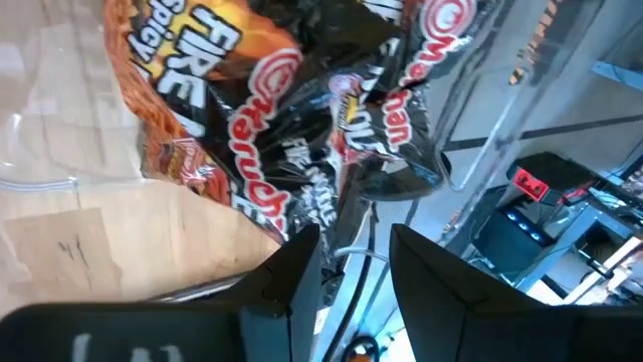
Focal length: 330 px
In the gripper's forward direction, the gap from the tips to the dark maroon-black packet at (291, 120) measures 23 millimeters.
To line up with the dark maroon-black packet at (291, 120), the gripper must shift left.
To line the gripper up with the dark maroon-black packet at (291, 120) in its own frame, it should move 23 millimeters left and 36 millimeters up.
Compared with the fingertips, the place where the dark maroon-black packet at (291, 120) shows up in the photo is higher.
